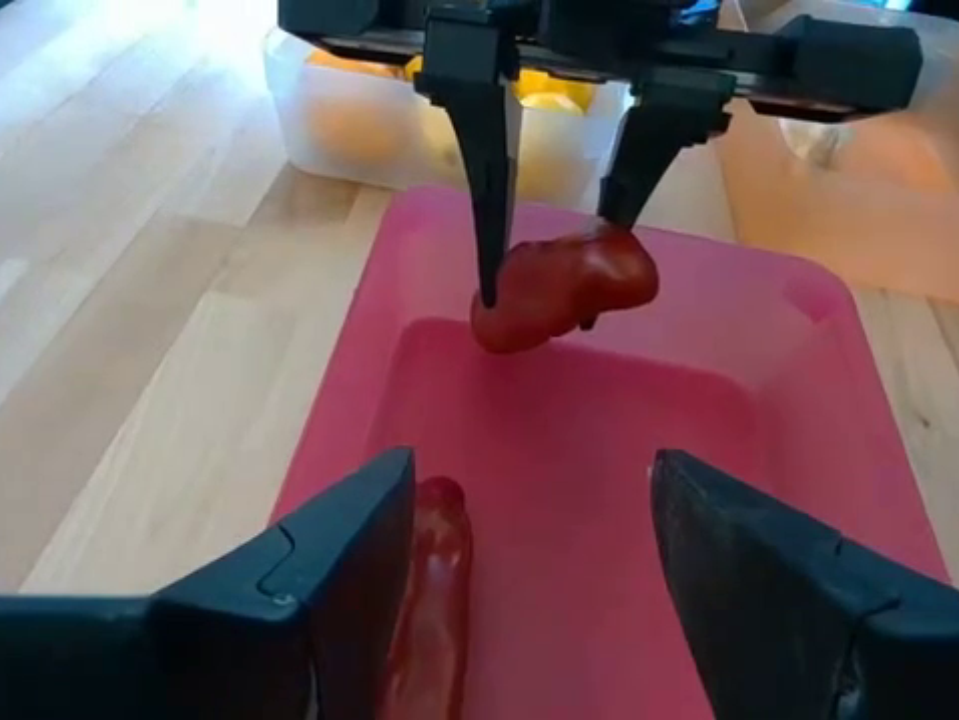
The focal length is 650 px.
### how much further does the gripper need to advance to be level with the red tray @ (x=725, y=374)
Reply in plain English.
The approach depth from the fingertips to the red tray is about 8 in.

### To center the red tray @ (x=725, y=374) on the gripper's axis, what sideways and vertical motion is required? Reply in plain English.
To line the gripper up with the red tray @ (x=725, y=374) in its own frame, it should move 5 in right and 2 in down.

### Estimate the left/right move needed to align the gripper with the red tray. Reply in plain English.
The left/right displacement of the red tray relative to the tool tip is 5 in right.

